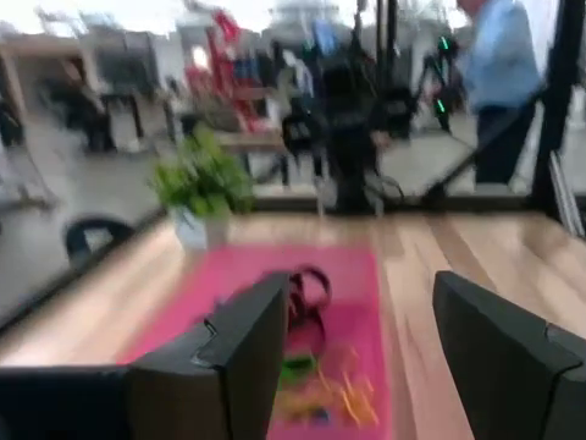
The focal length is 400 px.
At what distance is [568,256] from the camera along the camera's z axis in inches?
21.08

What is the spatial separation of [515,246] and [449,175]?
190mm

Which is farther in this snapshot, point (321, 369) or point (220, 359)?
point (321, 369)

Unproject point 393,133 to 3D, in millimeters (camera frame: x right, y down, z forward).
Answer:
(150, -127, 573)

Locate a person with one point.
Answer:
(492, 61)

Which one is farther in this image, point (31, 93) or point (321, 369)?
point (31, 93)

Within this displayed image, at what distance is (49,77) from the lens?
4647 millimetres

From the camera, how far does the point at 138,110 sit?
4.899 m

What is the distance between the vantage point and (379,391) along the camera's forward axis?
0.324 meters

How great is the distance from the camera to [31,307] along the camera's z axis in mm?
489

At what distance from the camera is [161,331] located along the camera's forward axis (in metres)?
0.433

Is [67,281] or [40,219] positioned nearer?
[67,281]

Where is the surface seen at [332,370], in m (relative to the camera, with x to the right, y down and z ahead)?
(0.036, 0.136, 0.354)

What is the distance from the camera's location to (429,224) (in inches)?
27.06

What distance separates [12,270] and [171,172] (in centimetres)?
287.9

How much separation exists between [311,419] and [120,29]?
17.275 ft

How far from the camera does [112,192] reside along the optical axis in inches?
171.62

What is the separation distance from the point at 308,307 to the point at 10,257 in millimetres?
3383
